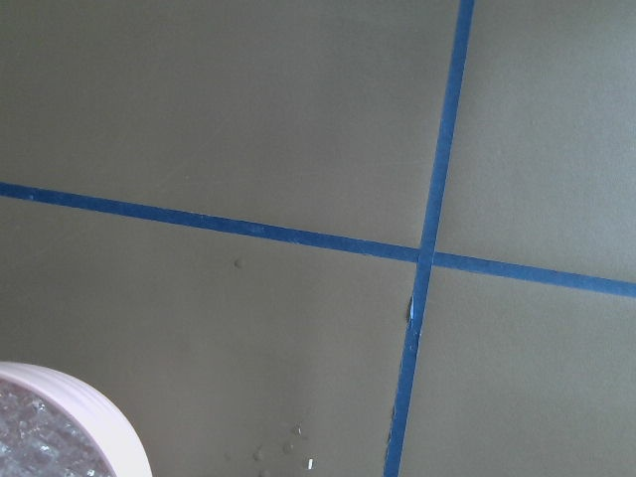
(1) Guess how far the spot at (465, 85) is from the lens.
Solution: The z-distance from the camera to the spot at (465, 85) is 326 mm.
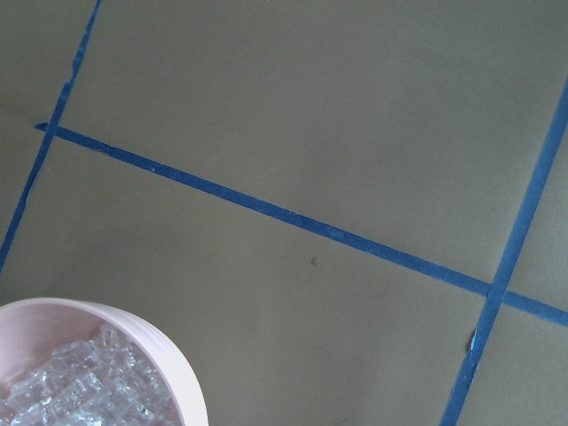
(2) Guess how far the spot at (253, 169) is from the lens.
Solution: The z-distance from the camera to the spot at (253, 169) is 338 mm.
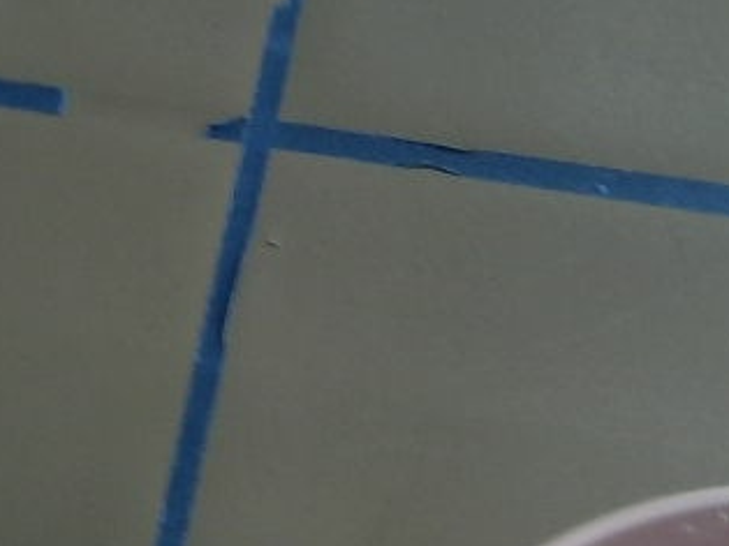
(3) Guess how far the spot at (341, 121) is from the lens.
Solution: The z-distance from the camera to the spot at (341, 121) is 365 mm.
